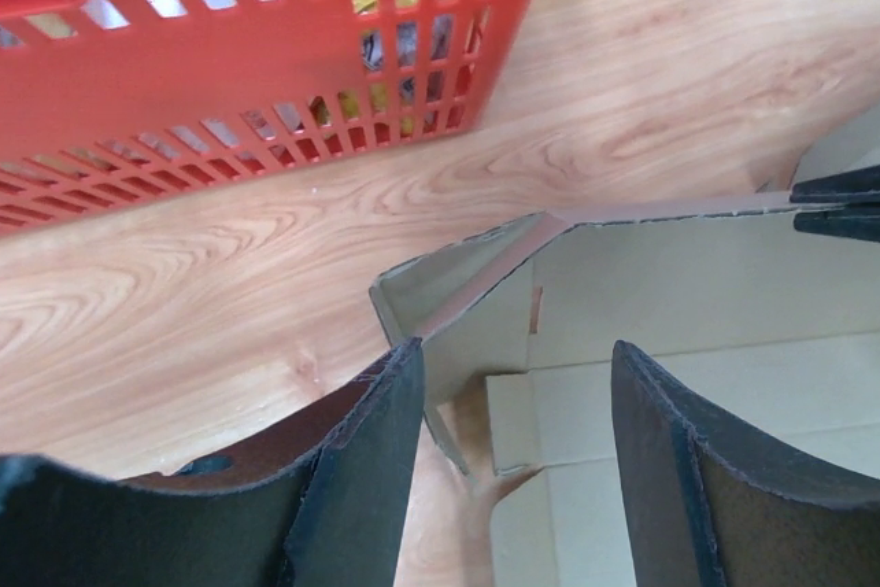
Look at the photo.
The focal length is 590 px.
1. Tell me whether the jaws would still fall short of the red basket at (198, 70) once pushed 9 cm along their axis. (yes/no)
Yes.
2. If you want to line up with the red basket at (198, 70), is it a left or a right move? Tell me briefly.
Aligning the TCP with the red basket at (198, 70) requires a shift to the left.
